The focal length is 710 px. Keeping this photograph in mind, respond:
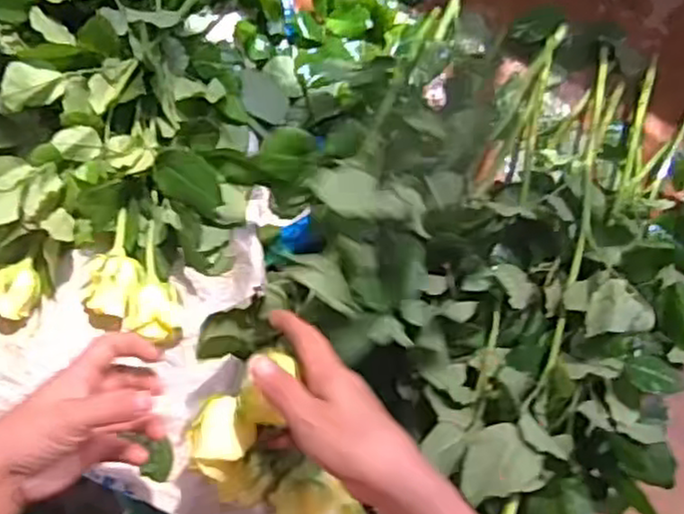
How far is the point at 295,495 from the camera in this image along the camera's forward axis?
452 mm

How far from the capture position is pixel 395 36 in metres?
0.675

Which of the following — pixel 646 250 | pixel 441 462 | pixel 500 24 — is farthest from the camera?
pixel 500 24

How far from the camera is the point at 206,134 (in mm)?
571

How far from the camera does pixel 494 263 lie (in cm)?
57.6

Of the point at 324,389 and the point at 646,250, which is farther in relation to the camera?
the point at 646,250

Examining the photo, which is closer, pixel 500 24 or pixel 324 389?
pixel 324 389

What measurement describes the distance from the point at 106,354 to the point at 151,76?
24.3 cm

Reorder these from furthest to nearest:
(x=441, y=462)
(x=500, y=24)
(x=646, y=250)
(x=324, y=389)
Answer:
1. (x=500, y=24)
2. (x=646, y=250)
3. (x=441, y=462)
4. (x=324, y=389)

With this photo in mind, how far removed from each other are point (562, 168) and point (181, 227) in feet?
1.051

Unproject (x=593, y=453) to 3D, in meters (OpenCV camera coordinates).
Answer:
(0.187, 0.148, 0.531)

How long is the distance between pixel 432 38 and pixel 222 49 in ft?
0.592

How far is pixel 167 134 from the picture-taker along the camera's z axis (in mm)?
574

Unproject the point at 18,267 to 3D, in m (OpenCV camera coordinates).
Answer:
(-0.245, 0.009, 0.520)

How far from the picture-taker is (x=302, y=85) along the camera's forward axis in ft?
2.055

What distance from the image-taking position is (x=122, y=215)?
0.548 meters

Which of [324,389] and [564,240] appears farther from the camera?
[564,240]

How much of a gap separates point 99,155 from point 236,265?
133 millimetres

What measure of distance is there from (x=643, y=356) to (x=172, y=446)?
37.1 centimetres

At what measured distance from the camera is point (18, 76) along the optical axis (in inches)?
19.56

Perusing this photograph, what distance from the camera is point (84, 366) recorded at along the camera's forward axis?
0.418 metres

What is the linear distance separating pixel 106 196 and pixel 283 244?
145 mm

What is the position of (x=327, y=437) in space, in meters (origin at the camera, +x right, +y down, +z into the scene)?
(-0.008, 0.097, 0.370)
